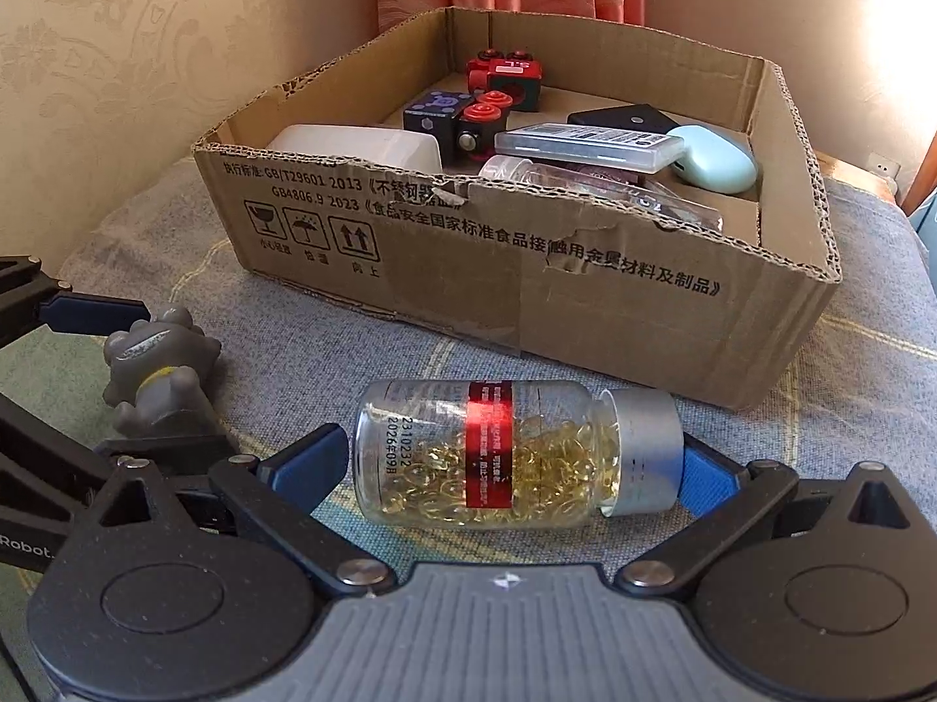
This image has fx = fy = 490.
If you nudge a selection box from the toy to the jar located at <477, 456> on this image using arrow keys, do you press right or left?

left

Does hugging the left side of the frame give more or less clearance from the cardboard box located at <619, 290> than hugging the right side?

more

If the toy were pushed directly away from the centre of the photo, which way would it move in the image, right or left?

right

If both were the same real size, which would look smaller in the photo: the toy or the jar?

the toy

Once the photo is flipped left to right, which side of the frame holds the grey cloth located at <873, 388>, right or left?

left

